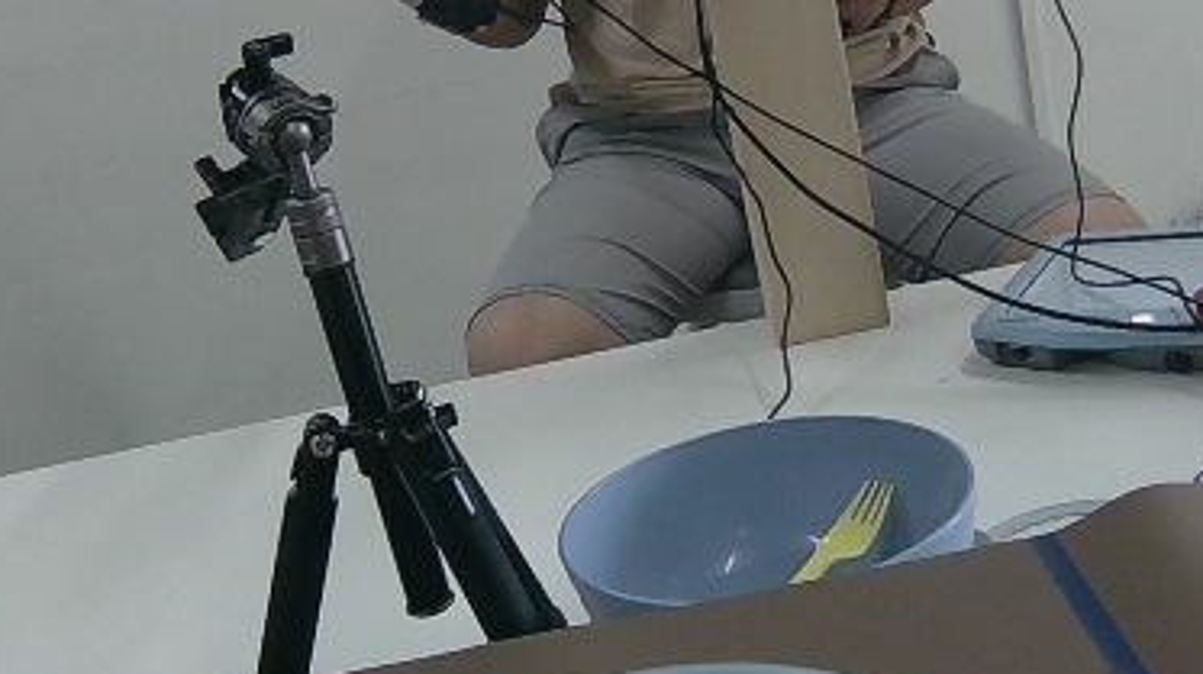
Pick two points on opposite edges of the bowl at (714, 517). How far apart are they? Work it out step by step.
True span ≈ 19.6 cm
Opposite edges: (558, 547), (969, 463)
Apparent span = √((969 − 558)² + (547 − 463)²) = 419 px
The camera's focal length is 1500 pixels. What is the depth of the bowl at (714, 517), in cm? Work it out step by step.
Depth = focal length × true span ÷ apparent span = 1500 × 19.6 ÷ 419 = 70.2 cm
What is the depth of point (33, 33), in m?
2.36
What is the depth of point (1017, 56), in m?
2.46
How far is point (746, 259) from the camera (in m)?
1.55
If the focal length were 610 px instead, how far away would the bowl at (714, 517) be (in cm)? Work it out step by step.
Depth = focal length × true span ÷ apparent span = 610 × 19.6 ÷ 419 = 28.5 cm
